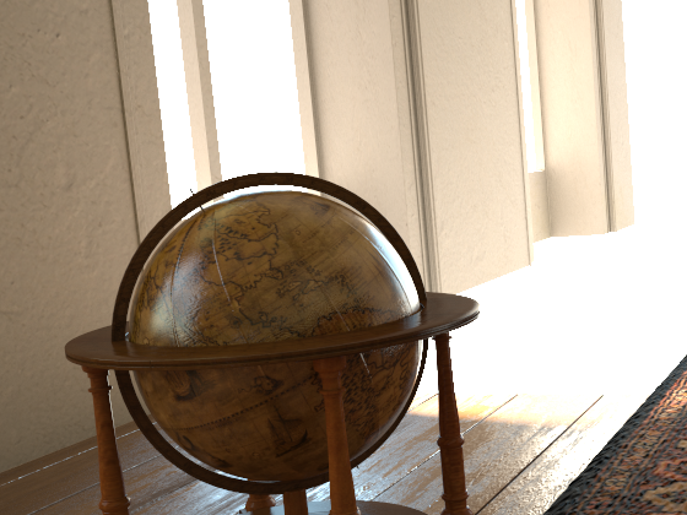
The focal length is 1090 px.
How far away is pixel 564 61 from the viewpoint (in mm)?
17865

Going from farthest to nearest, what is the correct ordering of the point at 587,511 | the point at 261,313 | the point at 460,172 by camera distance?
the point at 460,172 > the point at 587,511 > the point at 261,313

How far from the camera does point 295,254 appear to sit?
10.0 feet

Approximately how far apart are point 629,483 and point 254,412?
82.0 inches

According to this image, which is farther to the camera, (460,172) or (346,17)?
(460,172)

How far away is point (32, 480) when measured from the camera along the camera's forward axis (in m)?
5.62

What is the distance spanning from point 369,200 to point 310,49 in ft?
5.37

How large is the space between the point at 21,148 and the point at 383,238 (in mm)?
3396

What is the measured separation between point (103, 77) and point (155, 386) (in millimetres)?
3987

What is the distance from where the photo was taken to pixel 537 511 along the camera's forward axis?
430cm

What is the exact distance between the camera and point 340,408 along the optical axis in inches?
114

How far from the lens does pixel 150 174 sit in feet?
23.8

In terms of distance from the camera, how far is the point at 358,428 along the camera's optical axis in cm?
315

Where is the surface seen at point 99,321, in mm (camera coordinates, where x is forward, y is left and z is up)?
(6601, 1452, -388)

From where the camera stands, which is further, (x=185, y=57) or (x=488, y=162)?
(x=488, y=162)

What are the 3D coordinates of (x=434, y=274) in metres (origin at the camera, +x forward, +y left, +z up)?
(11.24, -0.95, -0.17)

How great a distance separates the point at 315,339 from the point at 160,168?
4624 mm

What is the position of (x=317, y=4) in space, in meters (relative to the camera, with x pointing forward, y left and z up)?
(11.05, 0.26, 2.53)

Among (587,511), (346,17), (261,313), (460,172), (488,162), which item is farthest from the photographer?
(488,162)

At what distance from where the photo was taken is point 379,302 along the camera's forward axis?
3.12 meters

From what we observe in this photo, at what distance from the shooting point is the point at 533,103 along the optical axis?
59.4ft

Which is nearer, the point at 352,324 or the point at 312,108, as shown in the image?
the point at 352,324

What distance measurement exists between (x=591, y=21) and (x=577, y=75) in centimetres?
89
